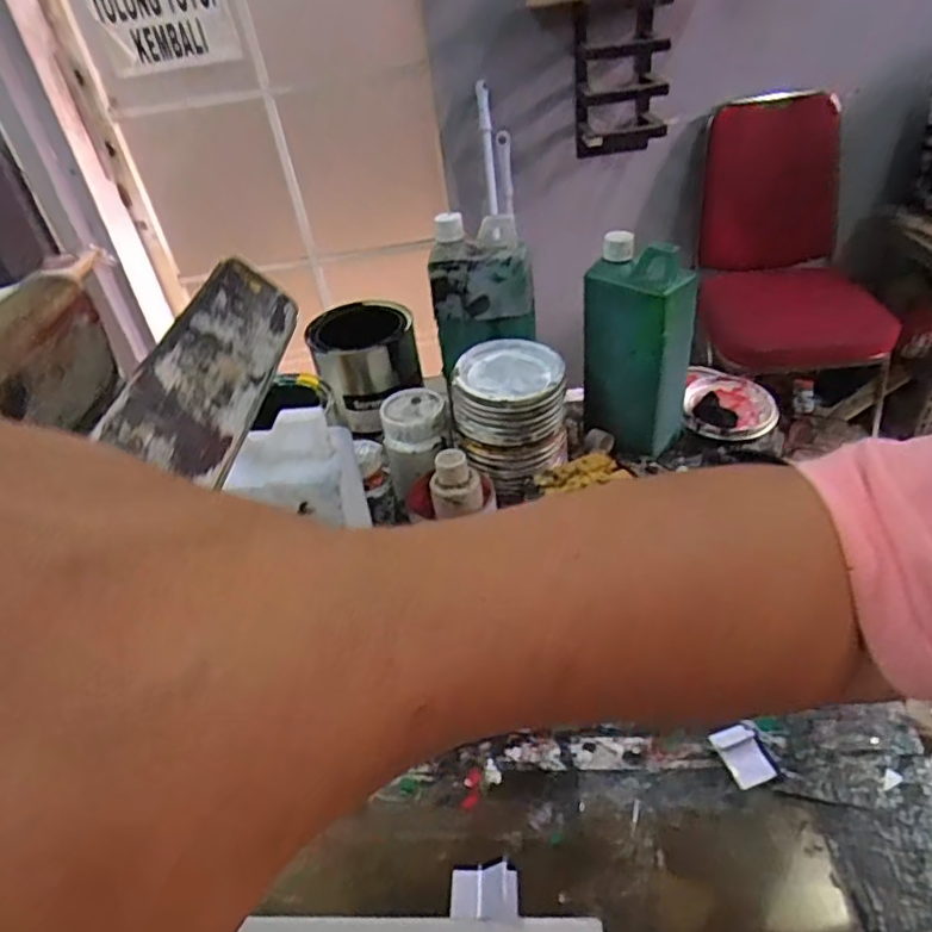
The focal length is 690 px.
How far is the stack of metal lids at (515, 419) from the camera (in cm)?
64.7
